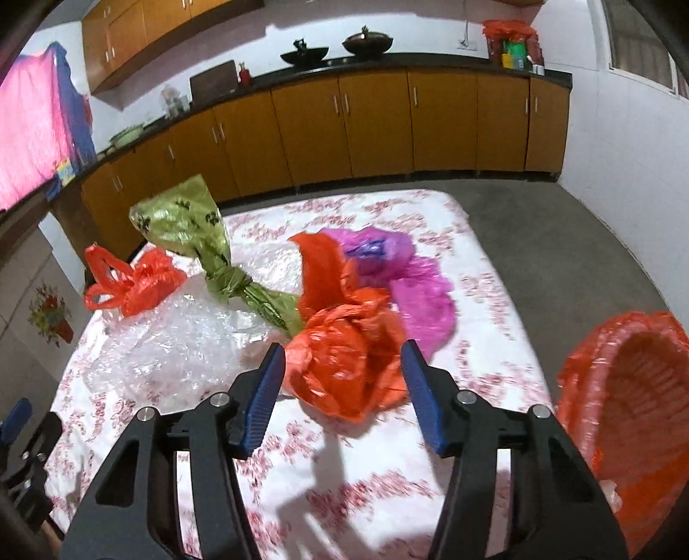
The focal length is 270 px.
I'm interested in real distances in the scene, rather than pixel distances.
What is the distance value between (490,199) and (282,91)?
1.31 meters

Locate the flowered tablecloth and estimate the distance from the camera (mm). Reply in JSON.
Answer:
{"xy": [487, 302], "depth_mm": 204}

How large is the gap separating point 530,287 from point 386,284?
894mm

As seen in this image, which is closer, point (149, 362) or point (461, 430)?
point (461, 430)

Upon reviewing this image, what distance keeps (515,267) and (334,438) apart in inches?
40.60

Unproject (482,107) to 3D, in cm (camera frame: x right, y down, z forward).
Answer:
(80.4, -100.3, 114.7)

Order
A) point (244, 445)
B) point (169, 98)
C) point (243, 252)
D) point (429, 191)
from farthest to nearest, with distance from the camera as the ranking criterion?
point (169, 98)
point (429, 191)
point (243, 252)
point (244, 445)

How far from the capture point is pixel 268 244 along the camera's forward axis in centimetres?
31.3

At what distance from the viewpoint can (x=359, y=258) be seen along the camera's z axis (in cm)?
20.5

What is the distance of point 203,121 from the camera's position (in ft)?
4.06

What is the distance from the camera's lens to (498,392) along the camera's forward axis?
14.6 centimetres

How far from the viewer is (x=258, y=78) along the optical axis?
1464mm

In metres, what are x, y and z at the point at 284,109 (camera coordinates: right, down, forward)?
(-0.335, -0.953, 1.234)

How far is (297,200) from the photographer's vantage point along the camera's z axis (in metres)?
1.58

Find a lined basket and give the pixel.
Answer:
[625, 388]

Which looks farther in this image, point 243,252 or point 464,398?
point 243,252

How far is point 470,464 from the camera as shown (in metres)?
0.05

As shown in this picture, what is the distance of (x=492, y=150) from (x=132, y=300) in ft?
5.92

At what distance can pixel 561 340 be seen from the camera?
0.63 meters

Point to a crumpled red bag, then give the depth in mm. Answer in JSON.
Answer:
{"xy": [345, 366], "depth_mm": 138}
